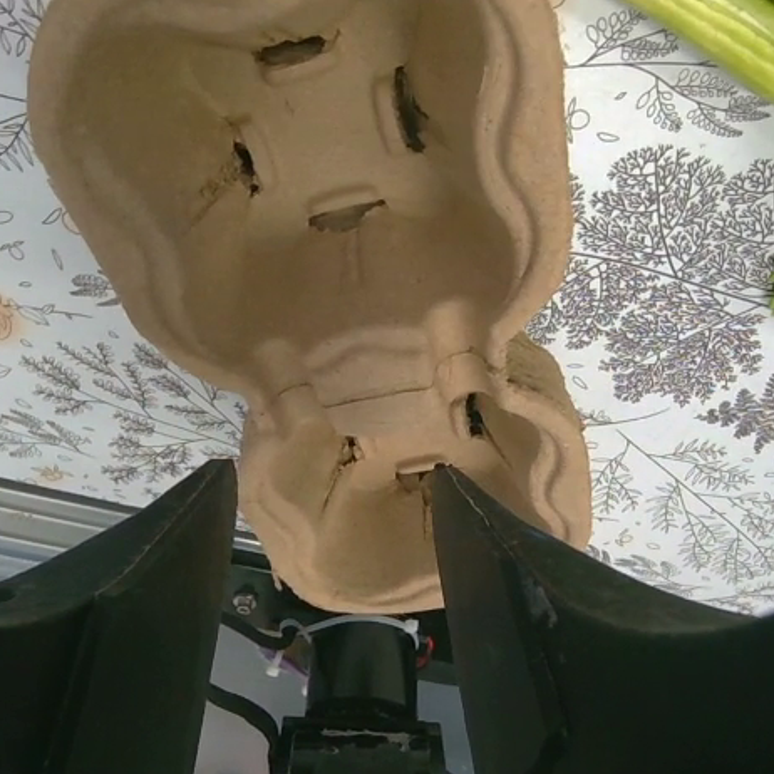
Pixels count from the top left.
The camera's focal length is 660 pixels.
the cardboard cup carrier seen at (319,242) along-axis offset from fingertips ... 6.9 cm.
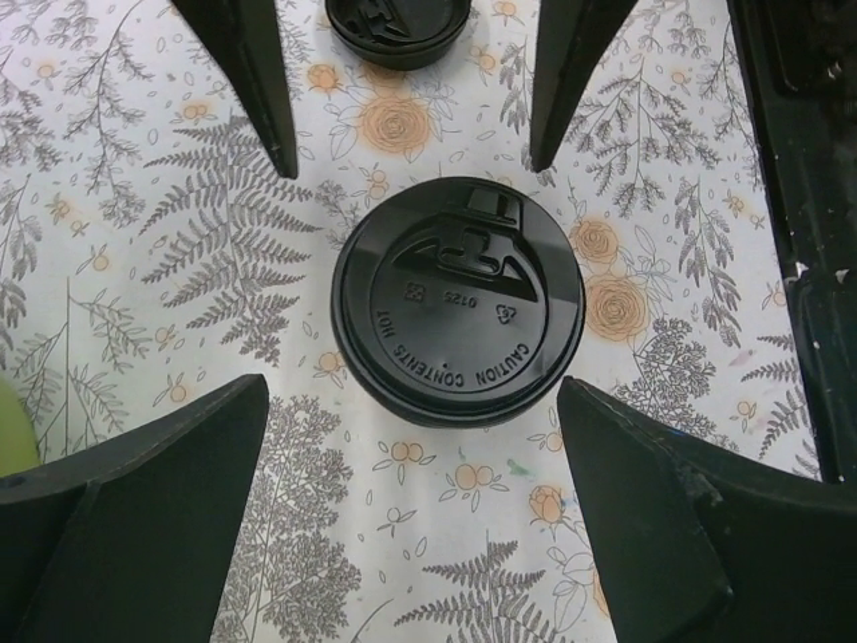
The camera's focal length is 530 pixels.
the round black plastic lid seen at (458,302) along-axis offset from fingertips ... 3.6 cm.
